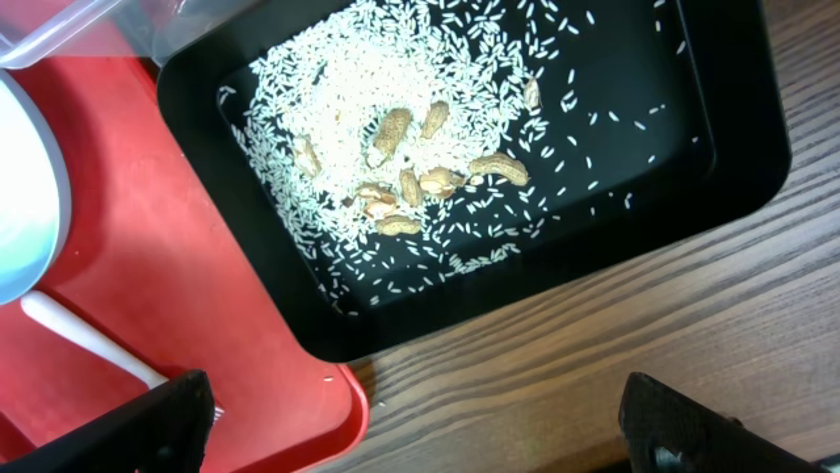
**Question:** Along the gripper's forward direction, how far do the fingertips have left to the red tray near <150, 275> in millimetres? A rough figure will do. Return JSON.
**Answer:** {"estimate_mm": 176}

**Question:** How far does the camera sit from the thin pale handle near <45, 310> in millimetres? A rough figure will do. Return JSON.
**Answer:** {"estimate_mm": 292}

**Question:** Would the gripper have to move left or right to meet the thin pale handle near <45, 310>? Return JSON.
**Answer:** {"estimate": "left"}

**Question:** What's the lateral misalignment of the red tray near <150, 275> relative to the jaws in millimetres? A rough figure will do. Return JSON. Positive means right.
**Answer:** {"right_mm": -181}

